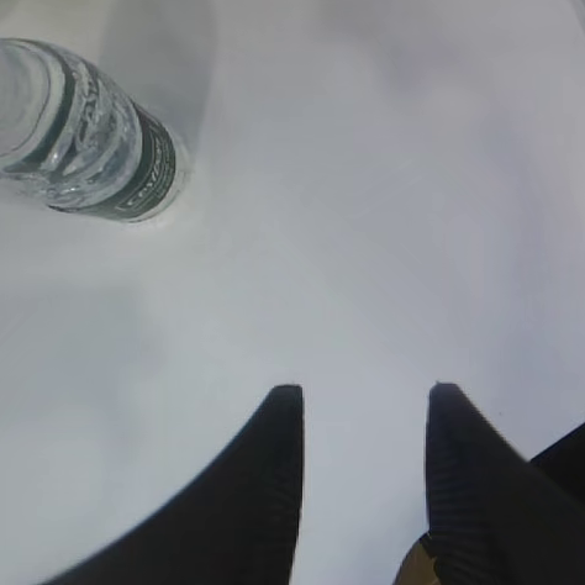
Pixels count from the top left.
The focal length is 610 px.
Query: I need to point straight at the bottle @ (69, 146). How much left/right, how much up/down?
[A] right by 10.8 centimeters, down by 3.3 centimeters
[B] left by 10.8 centimeters, up by 3.3 centimeters
[C] right by 10.8 centimeters, up by 3.3 centimeters
[D] left by 10.8 centimeters, down by 3.3 centimeters
Result: B
Query: How far past the fingertips, in the pointing direction, is the bottle @ (69, 146)?
[A] 12.5 centimeters
[B] 20.8 centimeters
Result: A
